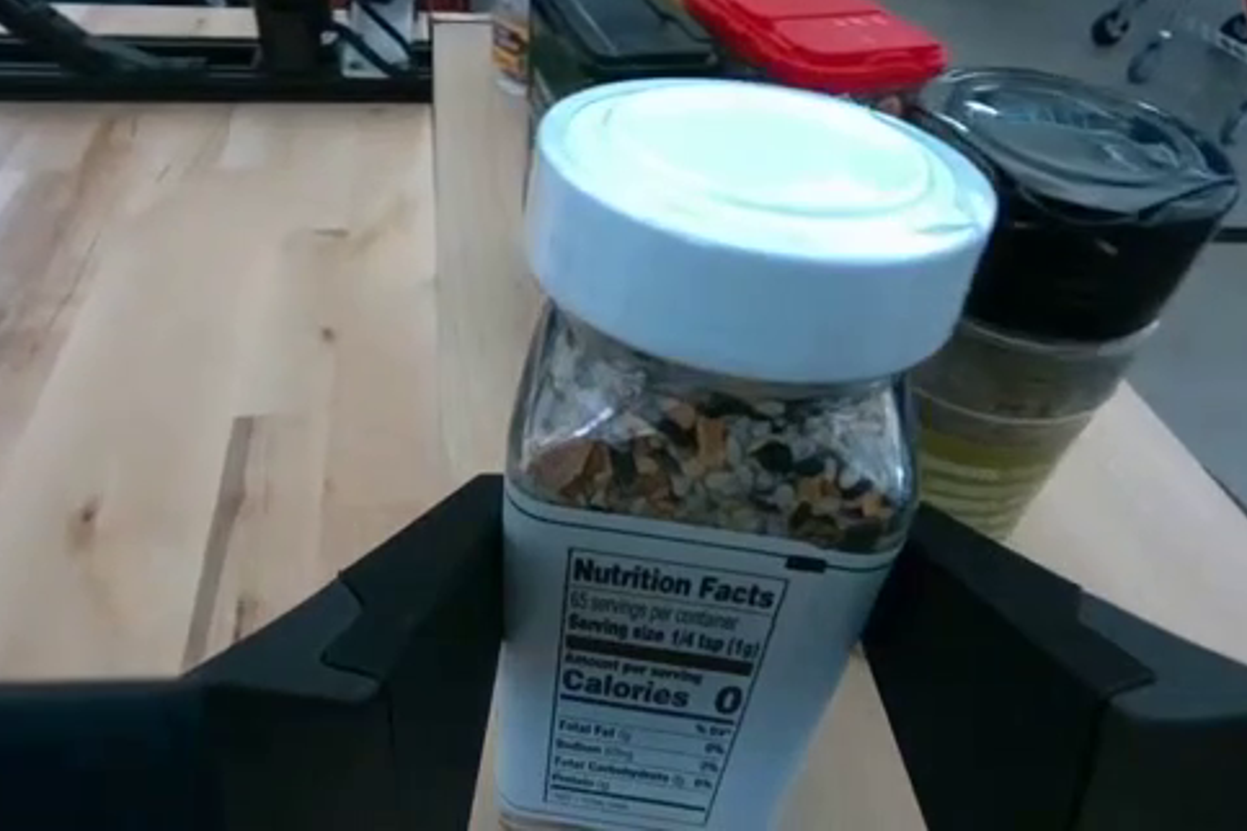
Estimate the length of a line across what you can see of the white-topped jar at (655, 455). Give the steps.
Actual size ~ 4.0 cm
Edge pixels: (509, 444), (913, 475)
Size in the image = sqrt((913 - 509)**2 + (475 - 444)**2) = 405 px
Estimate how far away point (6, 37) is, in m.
0.633
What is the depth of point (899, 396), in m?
0.083
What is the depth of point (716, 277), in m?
0.067
